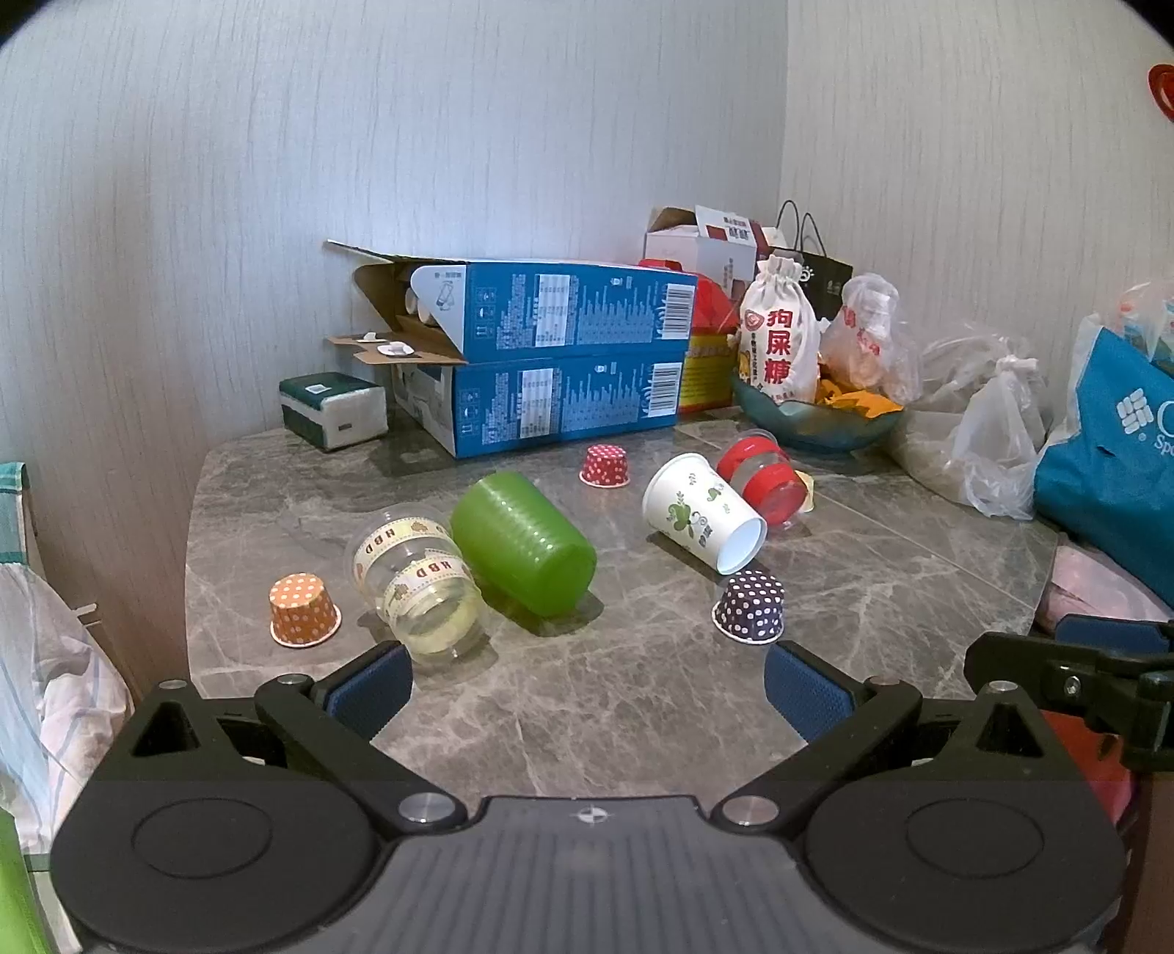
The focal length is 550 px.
Question: A curtain drawn across the picture starting from the left side would cover which first, the ribbed green plastic cup at column 511, row 534 or the orange dotted cup at column 303, row 610?
1) the ribbed green plastic cup
2) the orange dotted cup
Answer: 2)

Question: To bring the orange dotted cup at column 303, row 610 toward the ribbed green plastic cup at column 511, row 534, should the gripper drag it rightward in the image?
1) yes
2) no
Answer: 1)

